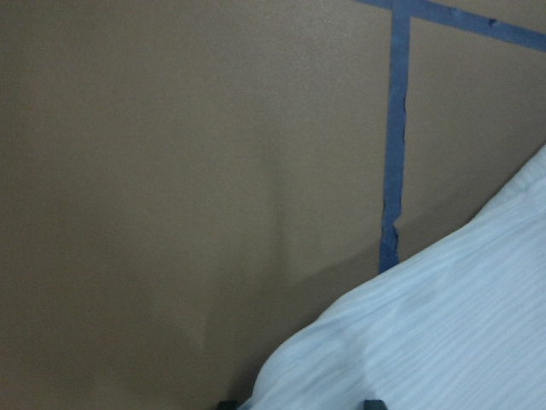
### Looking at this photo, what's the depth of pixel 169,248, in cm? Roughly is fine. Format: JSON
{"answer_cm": 15}

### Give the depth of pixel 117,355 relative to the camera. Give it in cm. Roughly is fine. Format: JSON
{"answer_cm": 14}

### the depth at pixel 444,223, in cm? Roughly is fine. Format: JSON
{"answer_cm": 18}

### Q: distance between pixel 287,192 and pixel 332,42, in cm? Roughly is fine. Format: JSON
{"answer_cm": 7}

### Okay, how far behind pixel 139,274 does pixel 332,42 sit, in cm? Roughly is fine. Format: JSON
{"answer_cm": 3}

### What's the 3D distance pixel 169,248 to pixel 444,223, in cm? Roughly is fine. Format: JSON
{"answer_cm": 12}

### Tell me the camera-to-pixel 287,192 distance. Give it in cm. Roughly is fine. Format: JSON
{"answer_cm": 16}

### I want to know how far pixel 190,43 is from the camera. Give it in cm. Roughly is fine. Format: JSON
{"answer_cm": 16}

